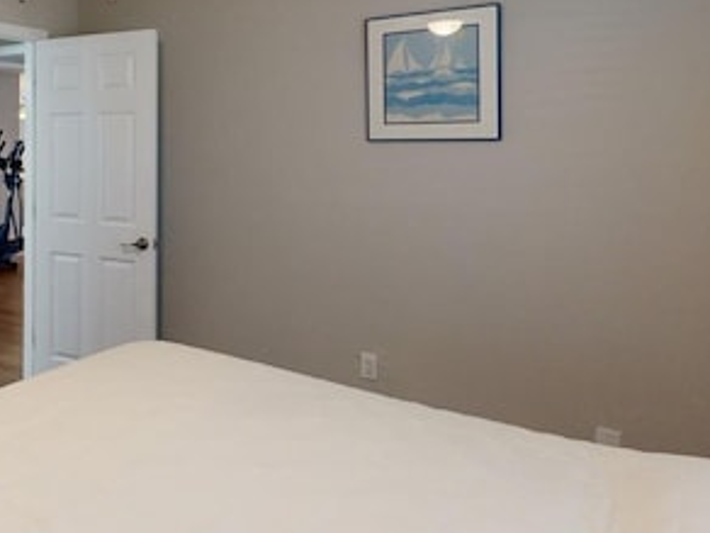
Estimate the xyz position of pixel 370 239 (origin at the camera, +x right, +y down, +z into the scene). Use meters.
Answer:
(0.05, -0.13, 3.07)

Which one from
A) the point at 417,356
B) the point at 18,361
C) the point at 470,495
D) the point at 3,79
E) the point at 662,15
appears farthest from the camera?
the point at 3,79

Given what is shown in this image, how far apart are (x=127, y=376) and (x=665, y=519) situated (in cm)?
124

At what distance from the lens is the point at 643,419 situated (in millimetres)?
2735

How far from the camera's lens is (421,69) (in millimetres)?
2866

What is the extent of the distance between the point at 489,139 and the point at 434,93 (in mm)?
293

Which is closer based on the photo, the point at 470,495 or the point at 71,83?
the point at 470,495

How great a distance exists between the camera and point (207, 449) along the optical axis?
4.81 ft

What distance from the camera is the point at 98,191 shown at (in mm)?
3370

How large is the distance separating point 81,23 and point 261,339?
2.07 m

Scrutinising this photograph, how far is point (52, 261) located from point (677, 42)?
2983 millimetres

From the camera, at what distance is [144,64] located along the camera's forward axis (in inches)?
126

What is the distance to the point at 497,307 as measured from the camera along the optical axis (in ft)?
9.47

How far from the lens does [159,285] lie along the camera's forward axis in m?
3.50

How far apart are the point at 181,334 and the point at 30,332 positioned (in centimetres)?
91

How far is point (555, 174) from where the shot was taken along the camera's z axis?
2737mm

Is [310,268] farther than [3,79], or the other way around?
[3,79]

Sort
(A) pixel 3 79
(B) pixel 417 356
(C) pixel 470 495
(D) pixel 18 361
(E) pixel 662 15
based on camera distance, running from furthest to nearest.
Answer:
1. (A) pixel 3 79
2. (D) pixel 18 361
3. (B) pixel 417 356
4. (E) pixel 662 15
5. (C) pixel 470 495

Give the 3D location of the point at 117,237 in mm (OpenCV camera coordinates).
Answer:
(-1218, -146, 3355)

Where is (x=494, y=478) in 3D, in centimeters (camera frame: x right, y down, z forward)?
(24, 39, 144)

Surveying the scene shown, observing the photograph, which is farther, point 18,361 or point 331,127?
point 18,361

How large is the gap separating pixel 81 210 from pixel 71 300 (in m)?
0.49

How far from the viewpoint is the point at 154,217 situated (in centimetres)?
328
